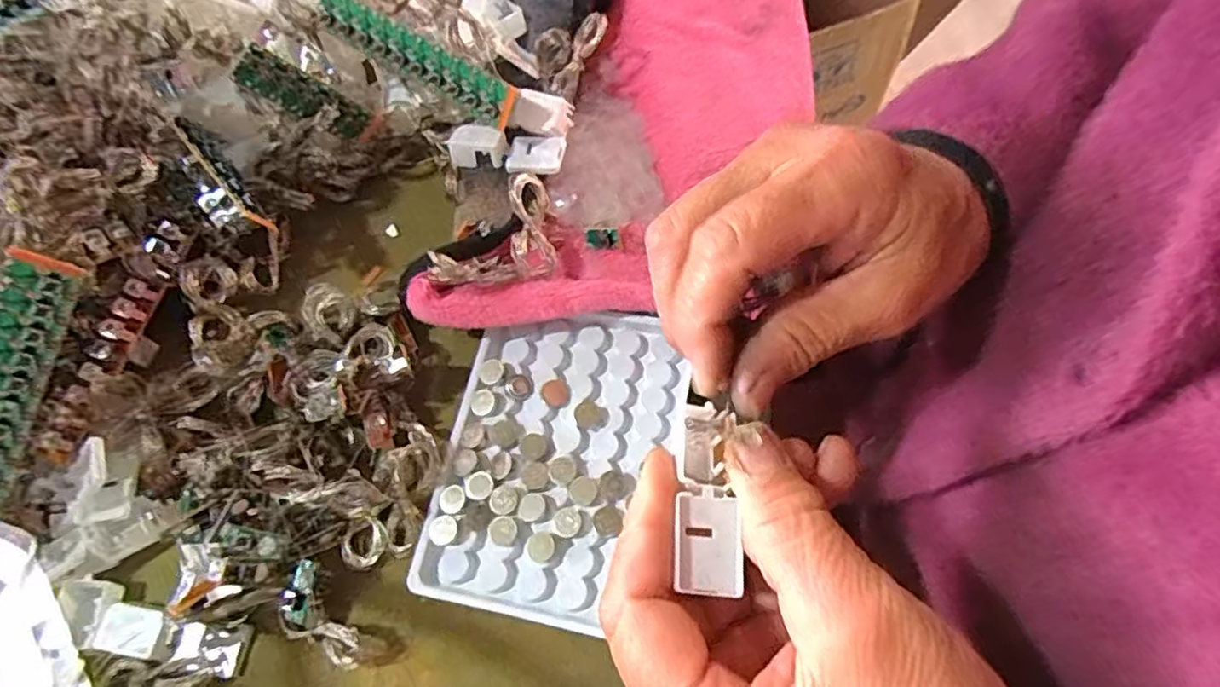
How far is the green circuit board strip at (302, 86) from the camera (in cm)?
30.8
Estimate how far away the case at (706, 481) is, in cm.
19.8
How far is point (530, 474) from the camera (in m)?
0.270
